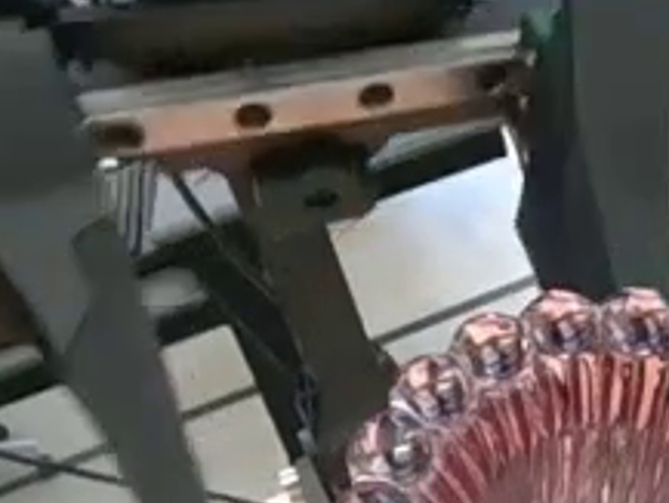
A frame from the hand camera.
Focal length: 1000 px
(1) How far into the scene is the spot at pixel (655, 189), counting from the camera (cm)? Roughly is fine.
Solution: The depth is 14 cm.
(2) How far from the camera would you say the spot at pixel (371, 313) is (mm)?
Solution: Its depth is about 3081 mm.
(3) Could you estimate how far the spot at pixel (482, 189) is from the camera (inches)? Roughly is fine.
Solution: Depth: 146 in.
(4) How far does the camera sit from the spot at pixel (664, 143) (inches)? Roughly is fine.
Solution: Looks like 6 in.
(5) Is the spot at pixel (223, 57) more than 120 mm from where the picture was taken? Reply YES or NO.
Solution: YES
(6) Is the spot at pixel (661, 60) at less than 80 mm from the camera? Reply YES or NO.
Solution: NO
